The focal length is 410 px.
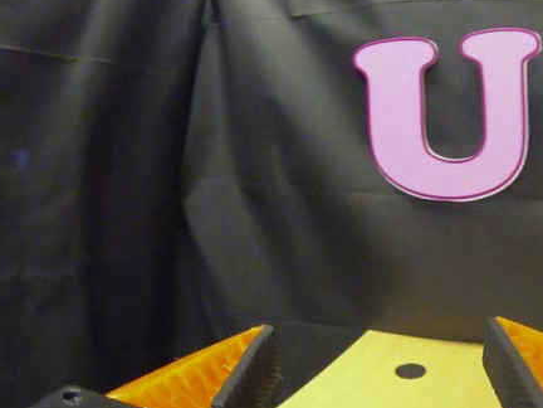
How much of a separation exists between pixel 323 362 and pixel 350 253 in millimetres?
310

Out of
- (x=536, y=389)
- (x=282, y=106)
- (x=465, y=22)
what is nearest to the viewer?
(x=536, y=389)

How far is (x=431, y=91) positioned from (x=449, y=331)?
514 millimetres

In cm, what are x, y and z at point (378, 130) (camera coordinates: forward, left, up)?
(67.1, -18.6, 14.5)

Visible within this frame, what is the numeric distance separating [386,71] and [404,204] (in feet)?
0.888

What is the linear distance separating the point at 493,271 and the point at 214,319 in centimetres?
64.5

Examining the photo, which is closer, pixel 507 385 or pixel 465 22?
pixel 507 385

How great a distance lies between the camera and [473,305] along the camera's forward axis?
64.6cm

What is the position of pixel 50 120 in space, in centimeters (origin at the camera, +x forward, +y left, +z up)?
(59.9, 38.5, 13.8)

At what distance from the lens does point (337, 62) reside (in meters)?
0.702

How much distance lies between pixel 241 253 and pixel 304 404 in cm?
40.2

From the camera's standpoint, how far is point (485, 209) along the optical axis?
1.952 ft

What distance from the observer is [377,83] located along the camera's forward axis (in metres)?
0.653

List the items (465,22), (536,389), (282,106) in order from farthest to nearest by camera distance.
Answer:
(282,106)
(465,22)
(536,389)

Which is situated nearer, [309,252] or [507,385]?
[507,385]

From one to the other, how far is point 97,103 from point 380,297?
67.2cm

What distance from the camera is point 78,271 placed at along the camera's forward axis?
2.272 feet

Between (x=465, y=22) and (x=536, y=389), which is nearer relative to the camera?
(x=536, y=389)

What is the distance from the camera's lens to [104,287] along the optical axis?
74.5cm

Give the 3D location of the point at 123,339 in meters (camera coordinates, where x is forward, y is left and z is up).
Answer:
(0.780, 0.330, -0.328)

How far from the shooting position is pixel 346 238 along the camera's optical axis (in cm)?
76.8

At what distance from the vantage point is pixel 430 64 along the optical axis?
1.951 ft

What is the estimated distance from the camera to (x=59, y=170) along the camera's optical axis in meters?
0.632
